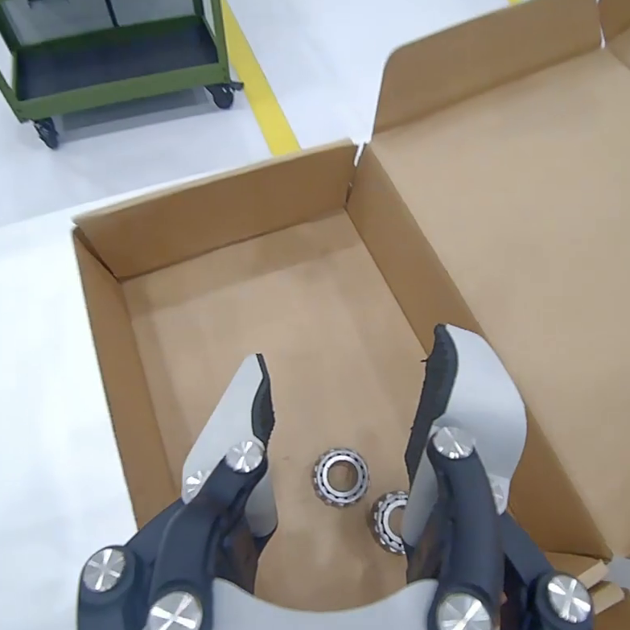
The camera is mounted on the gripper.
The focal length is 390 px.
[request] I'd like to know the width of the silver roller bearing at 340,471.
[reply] About 0.035 metres, judging by the image.
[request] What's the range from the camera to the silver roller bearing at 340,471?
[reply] Estimated at 0.254 metres.
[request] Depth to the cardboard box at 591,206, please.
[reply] Maybe 0.237 metres.
